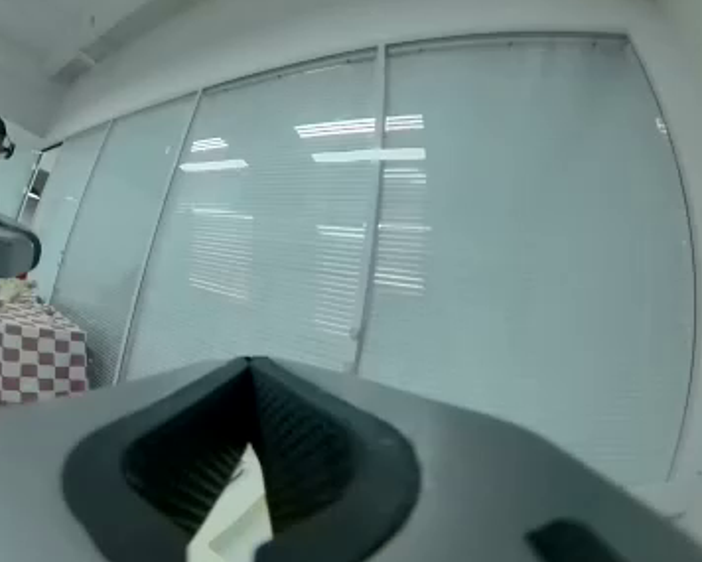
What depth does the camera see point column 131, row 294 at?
1.244 metres
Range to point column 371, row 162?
1.039 metres
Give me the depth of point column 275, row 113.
1.171 metres
